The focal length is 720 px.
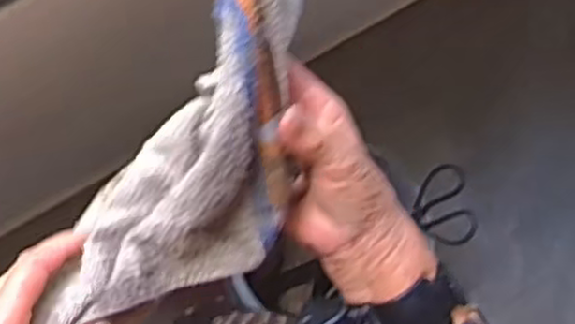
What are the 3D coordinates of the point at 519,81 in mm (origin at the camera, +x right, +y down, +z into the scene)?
(485, -171, 1611)

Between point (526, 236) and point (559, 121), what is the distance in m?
0.25

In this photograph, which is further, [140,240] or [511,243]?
[511,243]

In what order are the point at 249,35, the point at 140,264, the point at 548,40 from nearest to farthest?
the point at 249,35, the point at 140,264, the point at 548,40

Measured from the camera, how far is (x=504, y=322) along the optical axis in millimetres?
1654

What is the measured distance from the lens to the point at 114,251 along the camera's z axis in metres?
0.40

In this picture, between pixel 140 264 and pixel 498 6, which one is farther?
pixel 498 6

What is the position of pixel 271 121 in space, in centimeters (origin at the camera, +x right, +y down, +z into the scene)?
(-1.0, -2.2, 39.7)

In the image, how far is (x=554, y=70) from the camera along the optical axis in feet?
5.16

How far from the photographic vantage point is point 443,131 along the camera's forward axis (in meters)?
1.70

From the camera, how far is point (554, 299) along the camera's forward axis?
1616 millimetres

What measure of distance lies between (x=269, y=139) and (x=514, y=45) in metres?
1.31

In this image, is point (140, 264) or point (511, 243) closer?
point (140, 264)

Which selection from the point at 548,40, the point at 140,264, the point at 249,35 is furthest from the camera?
the point at 548,40

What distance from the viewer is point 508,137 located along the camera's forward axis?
1.63m

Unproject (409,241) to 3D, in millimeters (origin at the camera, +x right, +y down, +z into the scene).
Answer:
(72, 47, 447)

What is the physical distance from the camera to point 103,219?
40.5 centimetres

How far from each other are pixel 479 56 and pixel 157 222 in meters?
1.35

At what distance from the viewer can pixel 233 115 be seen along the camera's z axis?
37.0cm

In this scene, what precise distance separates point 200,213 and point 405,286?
13.3cm

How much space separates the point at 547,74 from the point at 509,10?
154 millimetres

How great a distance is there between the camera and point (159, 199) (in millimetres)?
408

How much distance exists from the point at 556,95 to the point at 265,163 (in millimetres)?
1318
